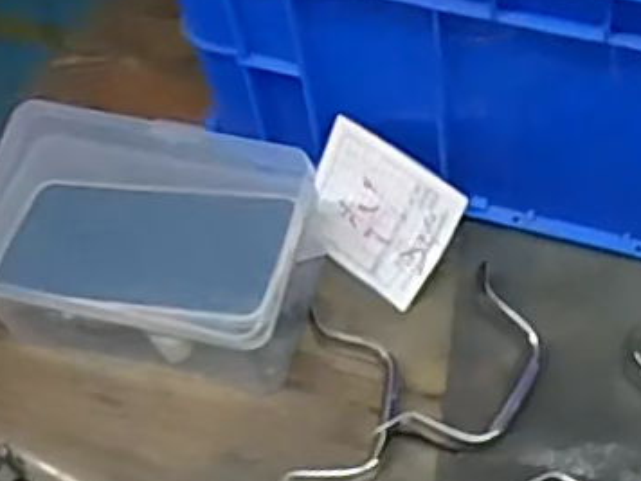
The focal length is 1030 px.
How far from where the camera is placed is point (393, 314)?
610 mm

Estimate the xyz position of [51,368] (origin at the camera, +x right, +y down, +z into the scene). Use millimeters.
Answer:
(-156, 76, 618)

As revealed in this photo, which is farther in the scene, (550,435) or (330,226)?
(330,226)

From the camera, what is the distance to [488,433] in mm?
540

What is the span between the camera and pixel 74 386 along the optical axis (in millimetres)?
612

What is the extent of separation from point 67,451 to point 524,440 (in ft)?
0.853

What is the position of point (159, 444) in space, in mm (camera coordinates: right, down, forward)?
(-90, 115, 586)

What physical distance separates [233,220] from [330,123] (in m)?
0.094

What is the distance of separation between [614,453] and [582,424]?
0.079 feet

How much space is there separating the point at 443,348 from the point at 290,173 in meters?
0.135

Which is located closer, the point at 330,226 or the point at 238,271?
the point at 238,271

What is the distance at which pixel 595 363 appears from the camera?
566 mm

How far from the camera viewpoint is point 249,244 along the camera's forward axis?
55.5 centimetres

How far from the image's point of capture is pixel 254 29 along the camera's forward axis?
57.2cm

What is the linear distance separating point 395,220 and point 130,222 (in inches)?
5.98

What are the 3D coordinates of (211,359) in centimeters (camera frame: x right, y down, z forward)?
(-6.0, 6.8, 58.6)

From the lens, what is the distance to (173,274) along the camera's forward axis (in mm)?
565

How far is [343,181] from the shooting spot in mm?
624

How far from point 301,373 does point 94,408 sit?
0.122 m

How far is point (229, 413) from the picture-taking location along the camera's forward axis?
0.577m

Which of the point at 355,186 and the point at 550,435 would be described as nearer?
the point at 550,435
